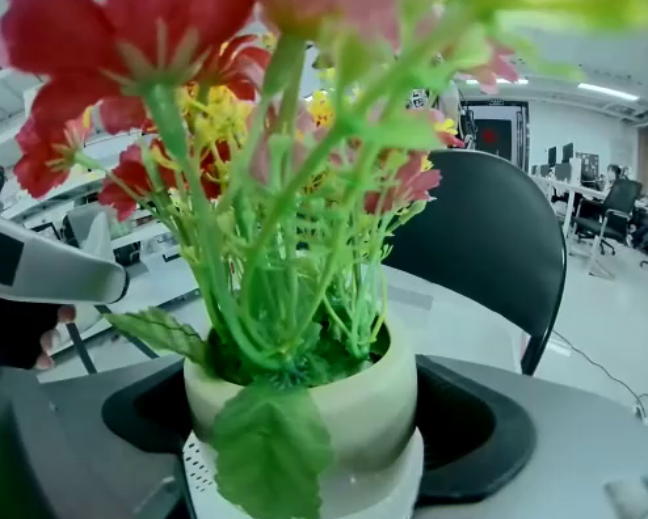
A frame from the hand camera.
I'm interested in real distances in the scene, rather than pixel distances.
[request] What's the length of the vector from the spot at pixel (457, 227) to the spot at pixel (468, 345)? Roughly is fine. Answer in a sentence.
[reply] The spot at pixel (468, 345) lies at a distance from the spot at pixel (457, 227) of about 0.14 metres.
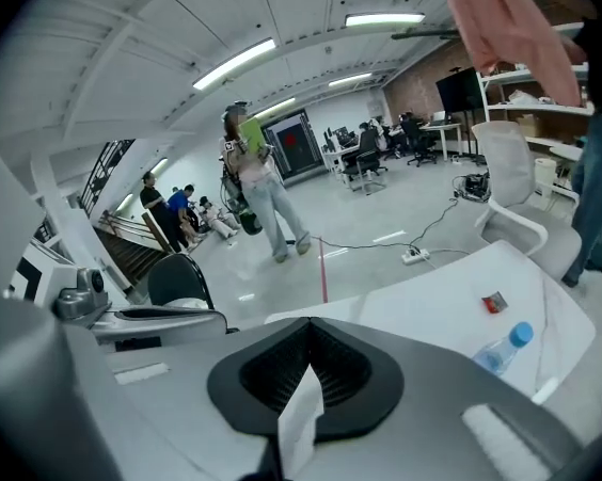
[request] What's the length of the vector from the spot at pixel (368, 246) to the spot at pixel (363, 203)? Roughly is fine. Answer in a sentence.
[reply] The spot at pixel (363, 203) lies at a distance from the spot at pixel (368, 246) of about 1.06 metres.
